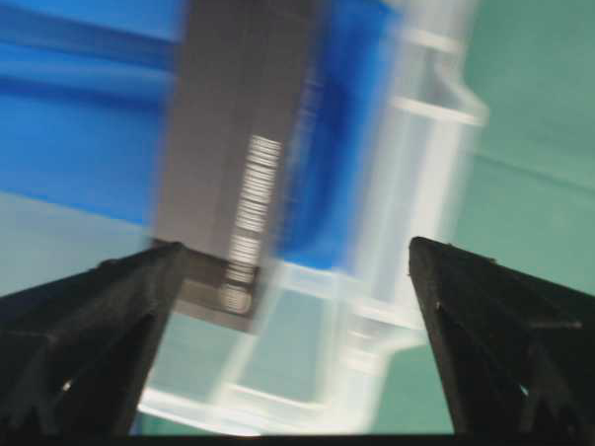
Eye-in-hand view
How much extra depth does the box @ <231, 130> have over point <101, 410>?
Options: 130mm | 83mm
Answer: 130mm
What's the range from the camera to point <502, 103>?
Options: 351mm | 83mm | 170mm | 723mm
Answer: 351mm
Point <502, 103> and the box @ <231, 130>: distance?
Options: 174mm | 108mm
Answer: 174mm
Depth comparison between point <574, 387> and point <361, 17>: which is farther?
Options: point <574, 387> | point <361, 17>
Answer: point <361, 17>
Along the viewing direction, how far away is point <15, 318>?
Options: 184mm | 350mm | 97mm
Answer: 97mm
Work out how far point <15, 318> is from point <361, 17>.
Options: 33mm | 248mm | 127mm | 65mm
Answer: 248mm
Give the depth of point <330, 251> relative to the camera.
Options: 344mm | 508mm
Answer: 344mm
